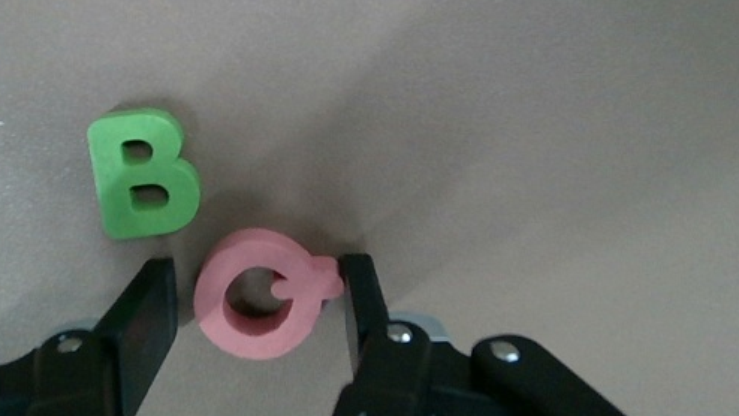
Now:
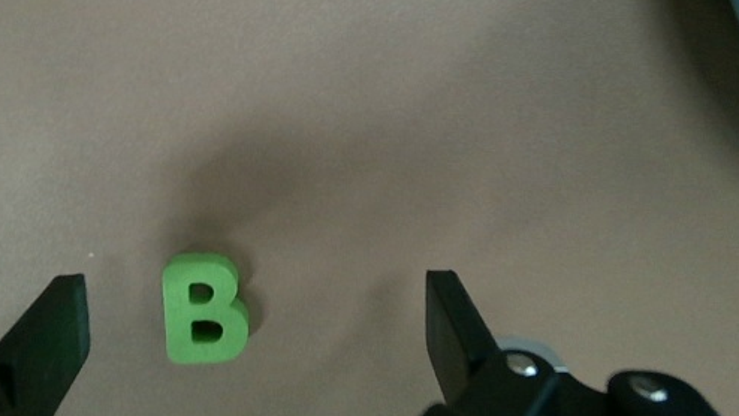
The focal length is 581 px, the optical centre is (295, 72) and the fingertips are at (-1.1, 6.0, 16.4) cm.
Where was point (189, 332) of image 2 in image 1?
[127, 200]
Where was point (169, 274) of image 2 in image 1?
[96, 132]
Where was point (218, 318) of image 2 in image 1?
[161, 181]
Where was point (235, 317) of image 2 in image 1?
[182, 179]
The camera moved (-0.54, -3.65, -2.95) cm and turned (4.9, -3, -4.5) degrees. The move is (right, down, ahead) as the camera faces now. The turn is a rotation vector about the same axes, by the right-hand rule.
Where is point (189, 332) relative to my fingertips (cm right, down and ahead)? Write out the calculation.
Match in image 1: (127, 200)
Lens distortion: small
Without the rotation = (127, 200) rotated by (-4.9, 3, 4.5) degrees = (145, 238)
Parallax in y = 238 - 332 = -94 px
Pixels from centre = 238 - 72 = 166 px
Depth = (focal length × move down - pixels from centre × move ahead) / parallax = (581 × (-3.65) - 166 × (-2.95)) / (-94) = (-2120.65 - (-489.7)) / (-94) = -1630.95 / (-94) = 17.4 cm
Right of the camera = (x - centre x) × depth / focal length = (189 - 295) × 17.4 / 581 = -3.2 cm
Down from the camera = (y - centre y) × depth / focal length = (332 - 72) × 17.4 / 581 = 7.8 cm
Offset = (right, down, depth) - fingertips = (-3.2, 7.8, 17.4) - (-1.1, 6.0, 16.4) = (-2.1, 1.8, 1.0) cm
Between the fingers? no
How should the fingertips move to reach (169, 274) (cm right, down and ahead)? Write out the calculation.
Match in image 1: (96, 132)
Lens distortion: small
Without the rotation = (96, 132) rotated by (-4.9, 3, 4.5) degrees = (121, 167)
Parallax in y = 167 - 274 = -107 px
Pixels from centre = 167 - 72 = 95 px
Depth = (focal length × move down - pixels from centre × move ahead) / parallax = (581 × (-3.65) - 95 × (-2.95)) / (-107) = (-2120.65 - (-280.25)) / (-107) = -1840.4 / (-107) = 17.2 cm
Right of the camera = (x - centre x) × depth / focal length = (169 - 295) × 17.2 / 581 = -3.7 cm
Down from the camera = (y - centre y) × depth / focal length = (274 - 72) × 17.2 / 581 = 6.0 cm
Offset = (right, down, depth) - fingertips = (-3.7, 6.0, 17.2) - (-1.1, 6.0, 16.4) = (-2.6, 0.0, 0.8) cm
Between the fingers? maybe
